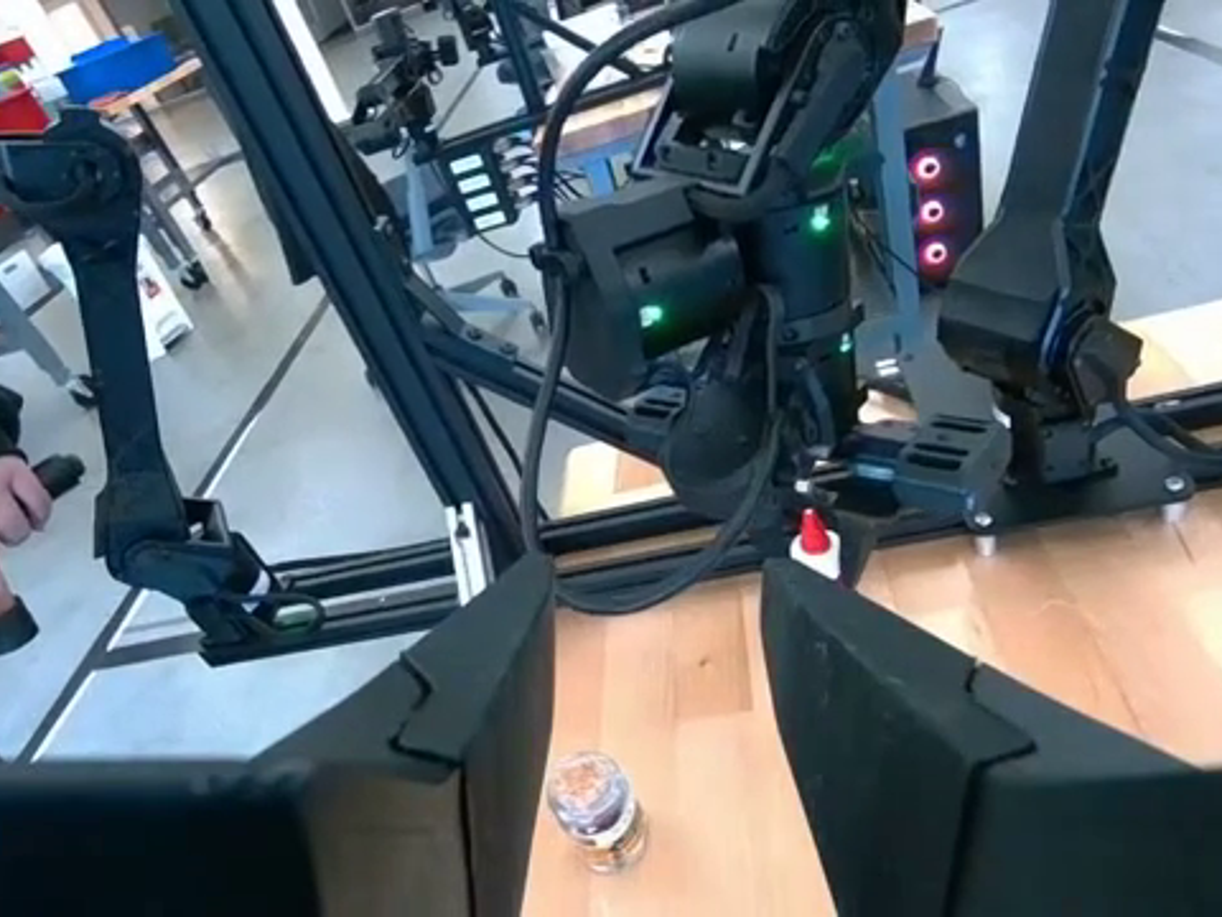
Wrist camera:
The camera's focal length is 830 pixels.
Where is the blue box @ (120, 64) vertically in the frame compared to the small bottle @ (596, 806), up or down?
up
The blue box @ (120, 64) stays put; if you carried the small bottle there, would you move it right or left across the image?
left
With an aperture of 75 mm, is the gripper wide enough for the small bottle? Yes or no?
yes
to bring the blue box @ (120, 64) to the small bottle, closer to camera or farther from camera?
closer
